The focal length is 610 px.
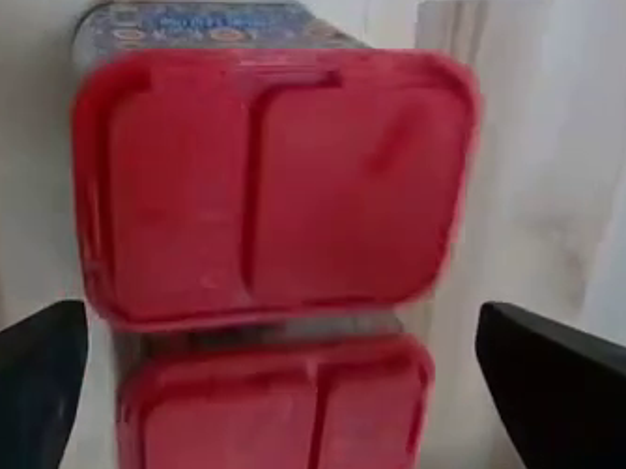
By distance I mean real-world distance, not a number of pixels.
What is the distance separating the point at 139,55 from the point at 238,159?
0.072 feet

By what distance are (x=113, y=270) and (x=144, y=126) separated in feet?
0.082

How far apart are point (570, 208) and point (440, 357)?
0.079m

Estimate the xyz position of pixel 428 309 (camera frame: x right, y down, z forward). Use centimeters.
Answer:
(4.5, 3.0, 25.0)

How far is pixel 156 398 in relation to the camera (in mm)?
114

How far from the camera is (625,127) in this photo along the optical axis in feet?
0.780

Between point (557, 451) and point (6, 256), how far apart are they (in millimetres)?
155

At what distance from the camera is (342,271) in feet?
0.369

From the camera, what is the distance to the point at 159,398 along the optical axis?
114 mm

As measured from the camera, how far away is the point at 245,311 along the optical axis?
11.0 centimetres

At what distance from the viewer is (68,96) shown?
16.0 centimetres

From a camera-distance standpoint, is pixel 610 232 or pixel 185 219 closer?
pixel 185 219

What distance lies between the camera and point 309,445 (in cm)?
13.1

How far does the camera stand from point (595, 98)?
0.740 ft

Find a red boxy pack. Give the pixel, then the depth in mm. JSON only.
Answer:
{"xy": [271, 191], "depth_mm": 100}

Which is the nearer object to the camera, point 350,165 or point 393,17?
point 350,165

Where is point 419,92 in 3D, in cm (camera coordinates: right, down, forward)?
(1.7, -2.3, 10.0)

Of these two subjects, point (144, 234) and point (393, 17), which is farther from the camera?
point (393, 17)
